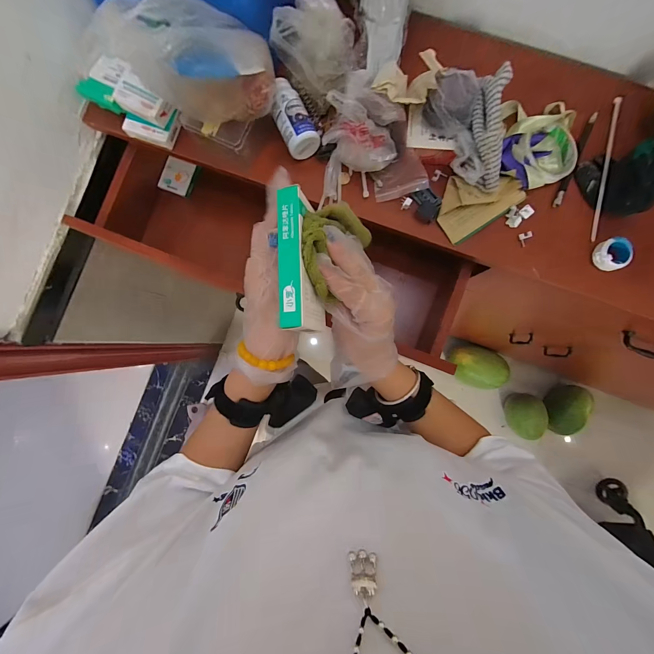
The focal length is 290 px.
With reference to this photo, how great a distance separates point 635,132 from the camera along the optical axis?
0.43m

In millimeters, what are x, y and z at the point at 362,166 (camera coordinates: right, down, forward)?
(53, -240, 441)

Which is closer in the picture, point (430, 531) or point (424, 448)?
point (430, 531)

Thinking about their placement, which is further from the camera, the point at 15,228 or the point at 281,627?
the point at 15,228

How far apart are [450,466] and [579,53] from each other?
73.5cm

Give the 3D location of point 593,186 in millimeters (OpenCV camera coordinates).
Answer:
(408, -215, 451)

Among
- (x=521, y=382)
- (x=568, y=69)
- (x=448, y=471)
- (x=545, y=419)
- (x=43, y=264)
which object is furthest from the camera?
(x=521, y=382)

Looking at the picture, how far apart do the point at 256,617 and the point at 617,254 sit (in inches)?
23.73

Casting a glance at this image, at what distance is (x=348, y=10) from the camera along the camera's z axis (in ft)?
1.41

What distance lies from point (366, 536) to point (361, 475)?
5.6 cm

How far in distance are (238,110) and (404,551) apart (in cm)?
52.0

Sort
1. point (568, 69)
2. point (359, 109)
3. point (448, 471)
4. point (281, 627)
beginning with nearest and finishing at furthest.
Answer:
point (281, 627) → point (448, 471) → point (359, 109) → point (568, 69)

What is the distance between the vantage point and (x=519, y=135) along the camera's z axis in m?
0.44

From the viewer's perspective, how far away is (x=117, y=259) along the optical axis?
0.66 m

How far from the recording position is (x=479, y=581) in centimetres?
17.9

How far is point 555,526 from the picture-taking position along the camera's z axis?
0.731ft

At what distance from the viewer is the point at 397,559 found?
194 millimetres

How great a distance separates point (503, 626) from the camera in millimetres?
158

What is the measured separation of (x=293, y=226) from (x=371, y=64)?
389 millimetres

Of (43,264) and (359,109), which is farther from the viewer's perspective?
(43,264)

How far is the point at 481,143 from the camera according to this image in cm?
39.9

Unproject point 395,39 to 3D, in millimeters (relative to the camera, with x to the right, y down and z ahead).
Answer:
(103, -432, 442)

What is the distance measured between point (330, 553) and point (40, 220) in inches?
26.47
